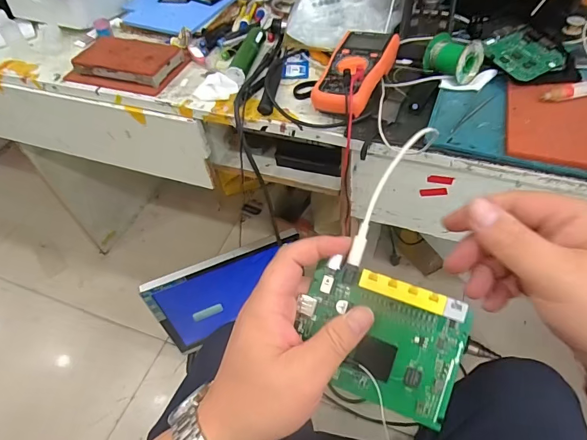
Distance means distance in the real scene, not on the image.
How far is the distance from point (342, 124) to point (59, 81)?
0.54 metres

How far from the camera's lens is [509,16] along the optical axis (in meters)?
0.70

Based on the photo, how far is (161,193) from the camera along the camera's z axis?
1.59m

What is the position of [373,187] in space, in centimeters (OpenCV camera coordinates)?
(12.8, -5.3, 63.7)

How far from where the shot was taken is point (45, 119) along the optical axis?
830 mm

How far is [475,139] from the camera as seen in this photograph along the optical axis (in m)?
0.53

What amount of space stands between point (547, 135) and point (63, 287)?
1470 mm

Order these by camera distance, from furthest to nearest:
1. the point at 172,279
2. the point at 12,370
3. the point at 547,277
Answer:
1. the point at 12,370
2. the point at 172,279
3. the point at 547,277

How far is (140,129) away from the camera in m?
0.73

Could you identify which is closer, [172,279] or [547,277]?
[547,277]

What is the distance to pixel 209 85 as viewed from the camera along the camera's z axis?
66.9cm

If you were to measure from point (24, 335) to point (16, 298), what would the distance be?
0.13 metres

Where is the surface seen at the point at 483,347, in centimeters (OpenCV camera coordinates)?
(52.4, 35.2, 109.1)

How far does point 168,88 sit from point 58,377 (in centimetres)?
114.3

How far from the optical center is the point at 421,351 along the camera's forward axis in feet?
0.86

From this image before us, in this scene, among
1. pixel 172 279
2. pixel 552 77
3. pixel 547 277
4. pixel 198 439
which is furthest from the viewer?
pixel 172 279

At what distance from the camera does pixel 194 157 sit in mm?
736

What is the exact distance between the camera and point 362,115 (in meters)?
0.58

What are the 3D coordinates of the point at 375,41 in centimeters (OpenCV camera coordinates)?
(13.1, -28.6, 63.5)

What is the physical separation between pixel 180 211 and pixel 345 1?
1022 mm

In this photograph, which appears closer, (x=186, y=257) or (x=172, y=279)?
(x=172, y=279)

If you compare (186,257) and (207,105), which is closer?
(207,105)

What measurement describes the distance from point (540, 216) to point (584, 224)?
2.5cm
